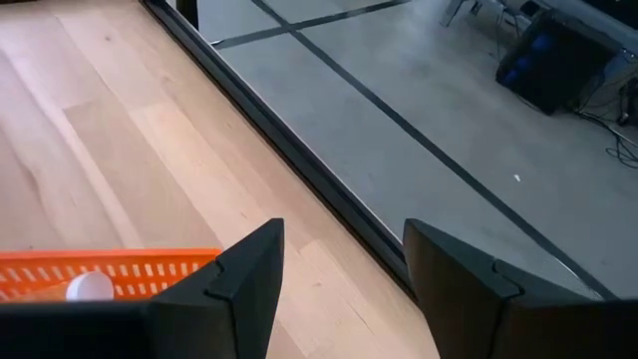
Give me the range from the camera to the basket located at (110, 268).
around 0.19 metres
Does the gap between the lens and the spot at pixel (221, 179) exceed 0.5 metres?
no
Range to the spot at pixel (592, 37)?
around 1.84 metres
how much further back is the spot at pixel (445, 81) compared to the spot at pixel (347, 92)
around 0.32 metres
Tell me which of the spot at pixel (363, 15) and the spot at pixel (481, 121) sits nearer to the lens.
the spot at pixel (481, 121)
